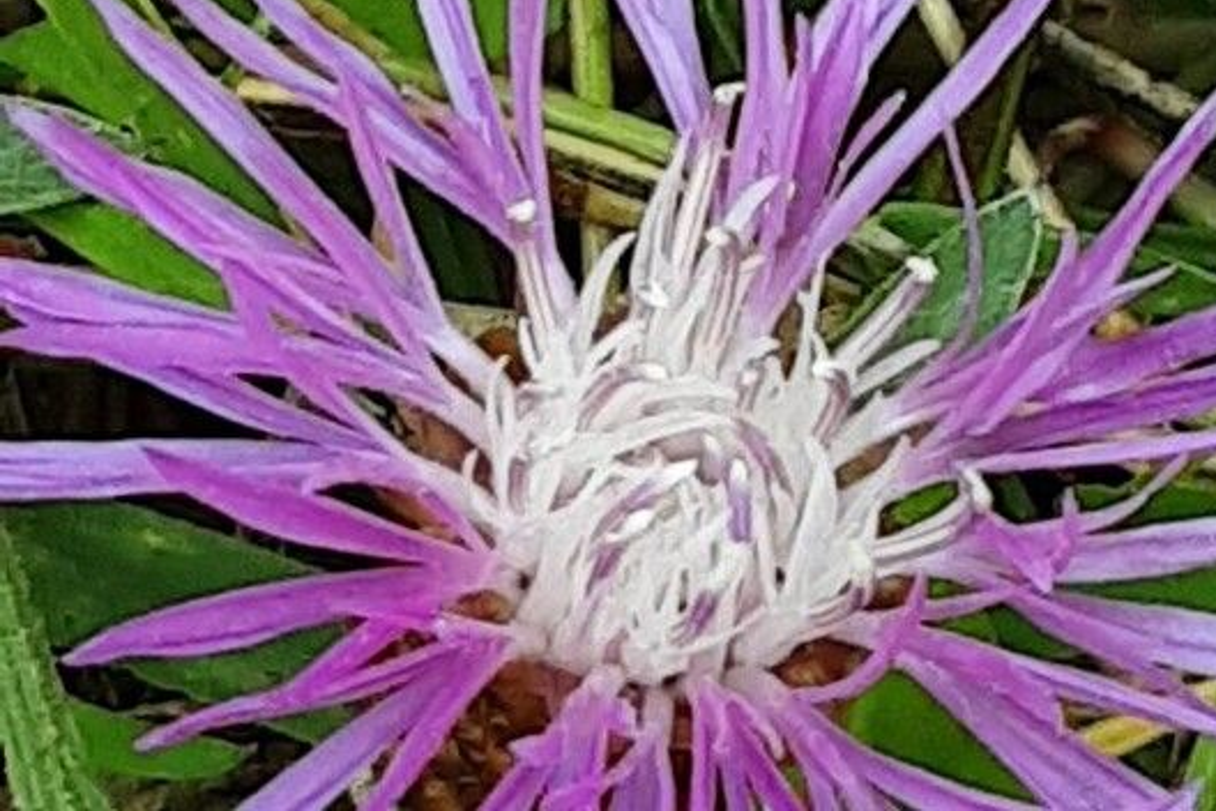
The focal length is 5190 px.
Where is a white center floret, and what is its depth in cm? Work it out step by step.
Location: (692, 455)
Endpoints: (650, 685), (719, 141)
Span in pixels = sqrt((719 - 650)^2 + (685 - 141)^2) = 548 px
Actual span: about 1.8 cm
Distance from the camera = focal length * actual span / span in pixels = 5190 * 1.8 / 548 = 17.0 cm
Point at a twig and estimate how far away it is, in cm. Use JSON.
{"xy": [1187, 107], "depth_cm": 20.3}
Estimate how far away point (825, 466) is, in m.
0.171
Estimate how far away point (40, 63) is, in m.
0.180
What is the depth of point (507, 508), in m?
0.168
